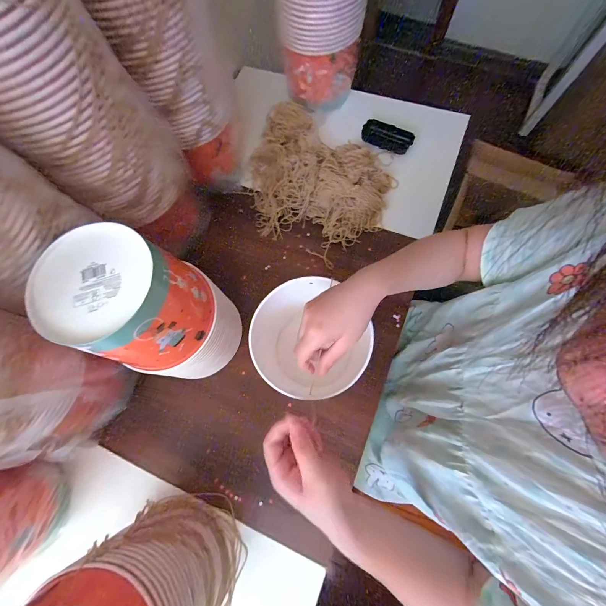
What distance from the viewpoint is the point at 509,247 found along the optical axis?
30.7 centimetres

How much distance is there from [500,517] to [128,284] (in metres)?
0.389

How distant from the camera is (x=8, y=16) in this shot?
0.220 meters

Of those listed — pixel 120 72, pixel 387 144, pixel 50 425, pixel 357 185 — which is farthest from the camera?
pixel 387 144

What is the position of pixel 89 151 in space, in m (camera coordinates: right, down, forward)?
(-0.244, -0.173, 0.325)

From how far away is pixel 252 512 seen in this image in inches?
17.03

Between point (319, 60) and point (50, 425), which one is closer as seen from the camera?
point (50, 425)

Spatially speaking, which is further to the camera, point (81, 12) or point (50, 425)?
point (50, 425)

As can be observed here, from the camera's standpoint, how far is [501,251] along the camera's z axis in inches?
12.57

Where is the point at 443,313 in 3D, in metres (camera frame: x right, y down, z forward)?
(0.219, 0.016, 0.443)

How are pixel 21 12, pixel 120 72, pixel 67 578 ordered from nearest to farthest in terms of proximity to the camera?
pixel 21 12, pixel 67 578, pixel 120 72

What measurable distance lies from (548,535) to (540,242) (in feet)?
0.793

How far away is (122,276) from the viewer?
292mm

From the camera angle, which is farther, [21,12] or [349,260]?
[349,260]

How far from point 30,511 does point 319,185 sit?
674 millimetres

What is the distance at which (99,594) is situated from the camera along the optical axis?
0.849 ft

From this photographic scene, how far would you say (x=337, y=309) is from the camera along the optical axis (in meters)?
0.286

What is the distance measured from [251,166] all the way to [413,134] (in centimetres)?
36.0

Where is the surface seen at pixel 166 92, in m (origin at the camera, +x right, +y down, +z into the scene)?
(-0.192, -0.296, 0.398)

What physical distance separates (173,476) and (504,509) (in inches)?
17.47

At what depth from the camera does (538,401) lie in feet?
0.753

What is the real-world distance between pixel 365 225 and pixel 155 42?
0.407 metres

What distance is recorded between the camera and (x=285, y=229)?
1.899ft
